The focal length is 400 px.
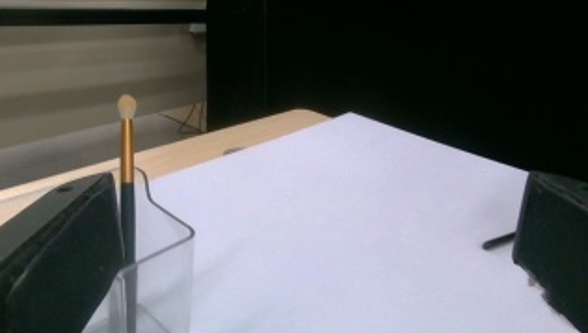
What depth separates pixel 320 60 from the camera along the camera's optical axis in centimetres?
150.1

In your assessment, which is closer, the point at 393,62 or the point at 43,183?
the point at 43,183

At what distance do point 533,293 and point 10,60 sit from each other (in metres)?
1.493

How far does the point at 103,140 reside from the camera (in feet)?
6.016

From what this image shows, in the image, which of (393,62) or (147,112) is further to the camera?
(147,112)

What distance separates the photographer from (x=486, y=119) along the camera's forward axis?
1.198 metres

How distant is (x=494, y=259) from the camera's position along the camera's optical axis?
14.62 inches

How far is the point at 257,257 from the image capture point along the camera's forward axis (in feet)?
1.068

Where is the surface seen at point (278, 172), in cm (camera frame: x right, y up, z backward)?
(-1.9, -0.6, -47.2)

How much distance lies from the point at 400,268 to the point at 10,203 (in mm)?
281

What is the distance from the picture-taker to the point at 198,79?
1987mm

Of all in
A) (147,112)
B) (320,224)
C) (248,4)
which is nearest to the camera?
(320,224)

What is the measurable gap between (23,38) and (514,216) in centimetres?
145.0

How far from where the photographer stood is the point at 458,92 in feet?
4.025

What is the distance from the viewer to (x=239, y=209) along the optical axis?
386mm

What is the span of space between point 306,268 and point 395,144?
13.13 inches

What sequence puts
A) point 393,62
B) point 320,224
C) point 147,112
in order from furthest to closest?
point 147,112, point 393,62, point 320,224

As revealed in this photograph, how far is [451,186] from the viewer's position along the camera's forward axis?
0.497 m

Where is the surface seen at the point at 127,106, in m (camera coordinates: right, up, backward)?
(-0.092, 0.033, -0.218)

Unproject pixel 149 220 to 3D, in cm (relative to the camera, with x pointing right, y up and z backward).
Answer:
(-8.0, -3.0, -22.1)

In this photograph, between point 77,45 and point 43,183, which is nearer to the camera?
point 43,183

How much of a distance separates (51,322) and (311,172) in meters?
0.426

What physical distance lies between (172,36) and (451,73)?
1185 mm
